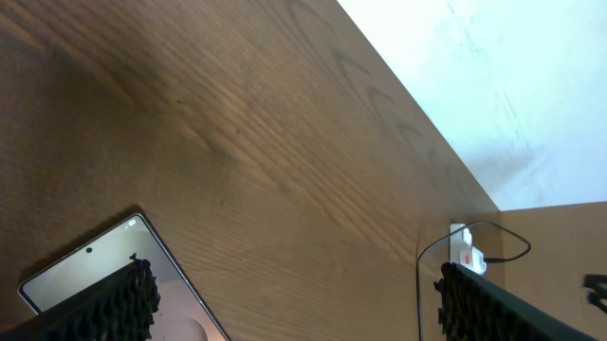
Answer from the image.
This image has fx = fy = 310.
How far should I advance the hand so its fingertips are level with the phone?
A: 96 mm B: 63 mm
Answer:
A
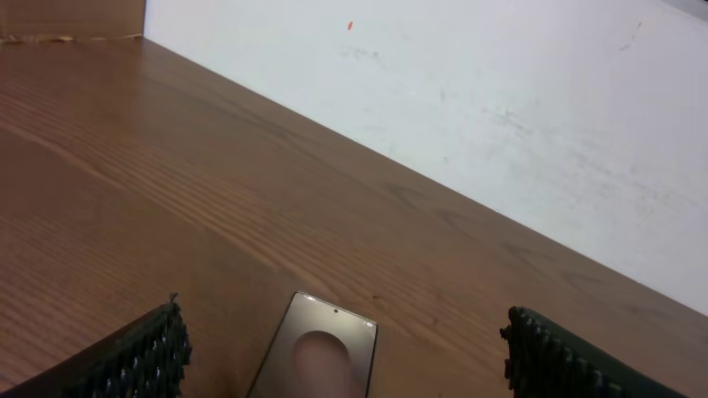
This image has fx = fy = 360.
How far should I advance the hand so its fingertips are level with the phone?
A: 116 mm B: 37 mm C: 54 mm D: 79 mm
Answer:
A
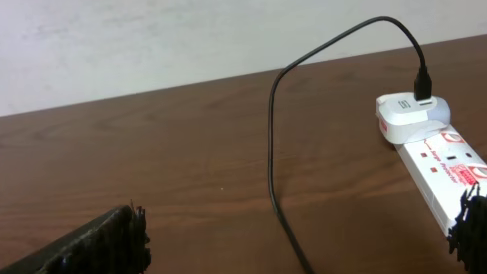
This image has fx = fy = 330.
How far should I advance the hand so its fingertips are level with the socket?
A: 186 mm B: 304 mm C: 496 mm D: 114 mm
Answer:
A
